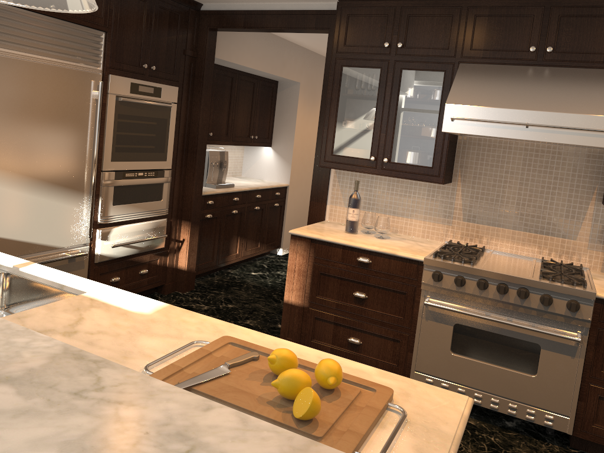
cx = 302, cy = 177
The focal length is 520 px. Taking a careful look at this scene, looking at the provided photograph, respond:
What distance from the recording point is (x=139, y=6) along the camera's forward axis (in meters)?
3.94

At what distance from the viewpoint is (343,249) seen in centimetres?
341

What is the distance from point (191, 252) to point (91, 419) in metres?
4.01

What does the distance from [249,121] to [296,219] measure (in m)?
1.52

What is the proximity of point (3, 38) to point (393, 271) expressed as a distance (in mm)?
2720

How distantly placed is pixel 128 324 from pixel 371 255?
1.93m

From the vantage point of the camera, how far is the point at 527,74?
10.2ft

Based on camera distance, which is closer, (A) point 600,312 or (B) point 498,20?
(A) point 600,312

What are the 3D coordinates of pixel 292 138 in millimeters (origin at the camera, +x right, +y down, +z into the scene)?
(-120, -475, 6446)

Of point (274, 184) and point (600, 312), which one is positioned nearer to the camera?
point (600, 312)

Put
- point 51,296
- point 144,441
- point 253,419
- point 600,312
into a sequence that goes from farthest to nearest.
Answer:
point 600,312
point 51,296
point 253,419
point 144,441

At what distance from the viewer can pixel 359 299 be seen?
338 centimetres

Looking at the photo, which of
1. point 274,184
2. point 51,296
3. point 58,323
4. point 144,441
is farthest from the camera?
point 274,184

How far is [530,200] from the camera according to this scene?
136 inches

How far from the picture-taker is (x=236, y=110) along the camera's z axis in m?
5.76

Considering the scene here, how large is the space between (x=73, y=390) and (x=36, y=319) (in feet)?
2.79

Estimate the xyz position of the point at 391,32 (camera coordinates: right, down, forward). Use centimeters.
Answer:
(61, -98, 353)

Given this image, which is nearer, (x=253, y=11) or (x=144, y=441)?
(x=144, y=441)

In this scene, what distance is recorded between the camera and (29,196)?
10.9ft

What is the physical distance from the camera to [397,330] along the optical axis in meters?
3.26

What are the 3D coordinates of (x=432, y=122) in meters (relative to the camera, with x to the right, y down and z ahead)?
(0.86, -0.36, 3.44)

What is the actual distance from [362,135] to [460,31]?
929mm

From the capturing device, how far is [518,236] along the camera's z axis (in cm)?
350
